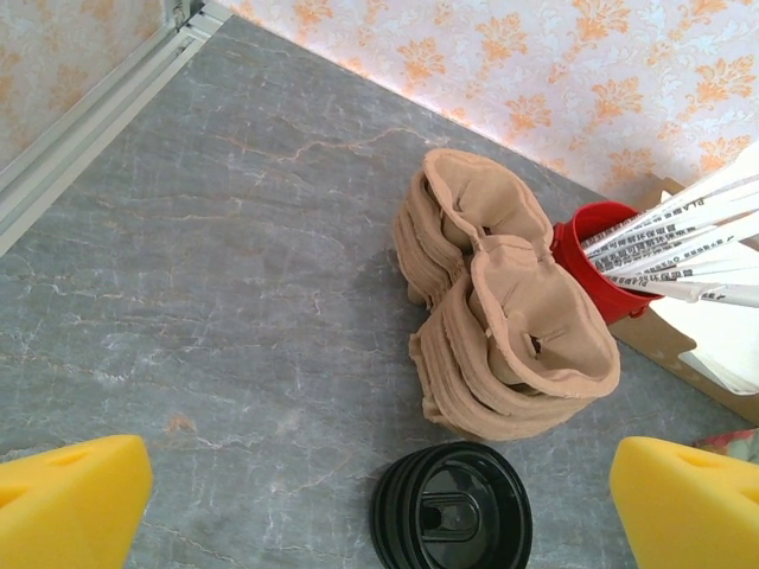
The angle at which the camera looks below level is 57°.
